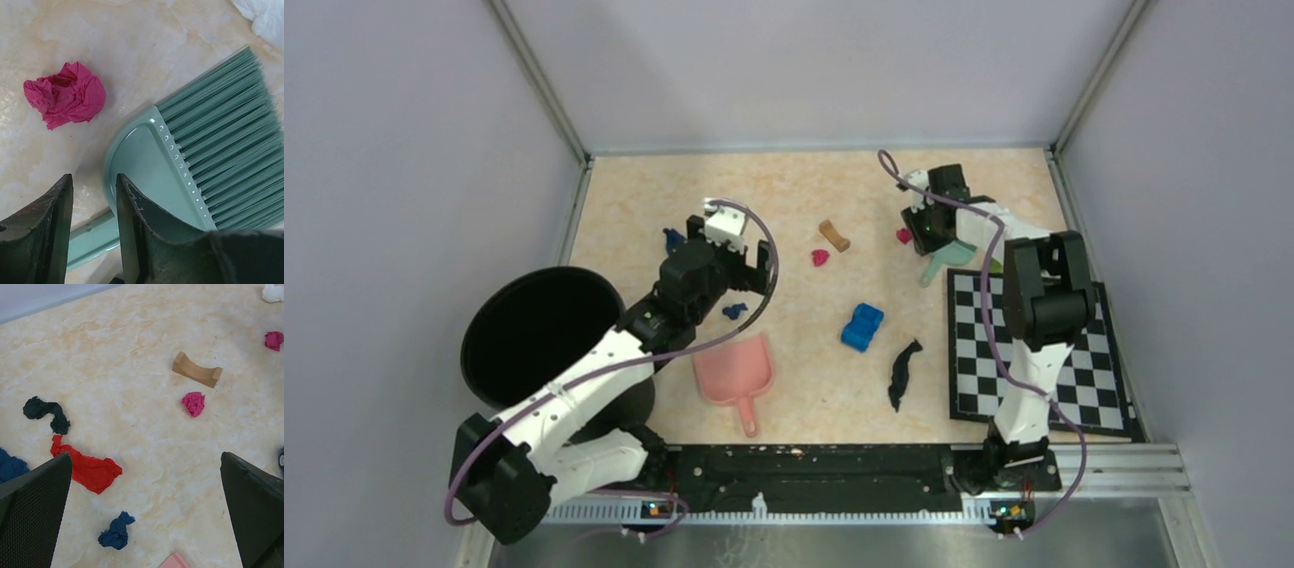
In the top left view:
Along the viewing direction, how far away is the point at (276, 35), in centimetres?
~15 cm
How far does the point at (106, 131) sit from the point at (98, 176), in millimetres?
~29 mm
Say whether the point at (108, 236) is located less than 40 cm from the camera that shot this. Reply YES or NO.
YES
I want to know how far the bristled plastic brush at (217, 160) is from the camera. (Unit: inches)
~7 in
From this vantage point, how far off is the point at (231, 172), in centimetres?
~17 cm
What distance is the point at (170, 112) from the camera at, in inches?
~6 in
